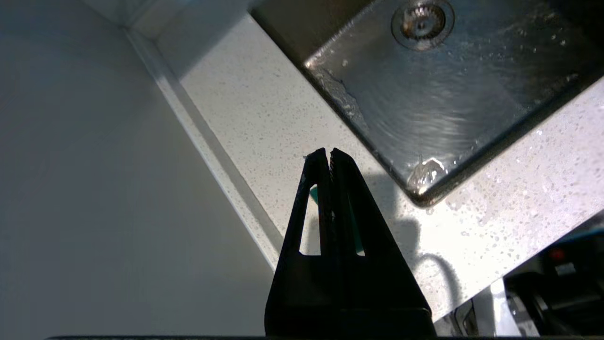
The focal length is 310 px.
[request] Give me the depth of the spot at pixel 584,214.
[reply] The spot at pixel 584,214 is at a depth of 0.307 metres.
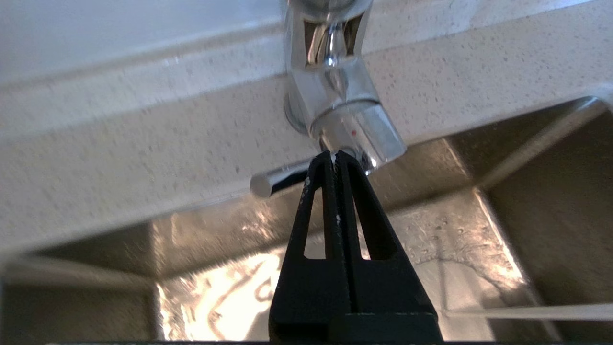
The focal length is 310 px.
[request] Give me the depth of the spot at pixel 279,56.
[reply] The spot at pixel 279,56 is at a depth of 0.271 metres.
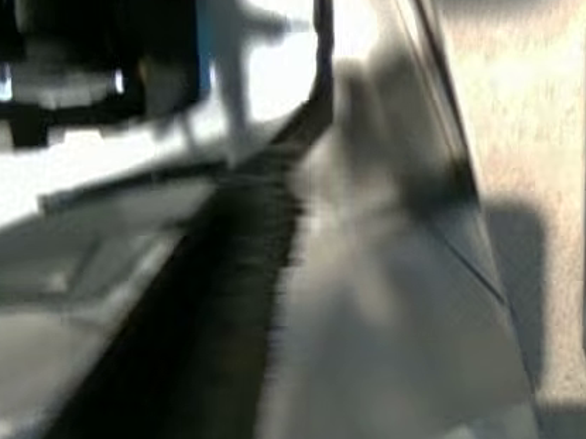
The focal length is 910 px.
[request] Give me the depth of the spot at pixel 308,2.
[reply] The spot at pixel 308,2 is at a depth of 0.764 metres.
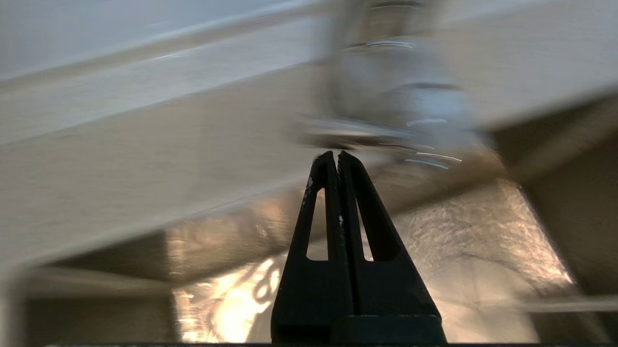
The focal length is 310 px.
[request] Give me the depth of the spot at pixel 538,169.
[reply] The spot at pixel 538,169 is at a depth of 0.380 metres.
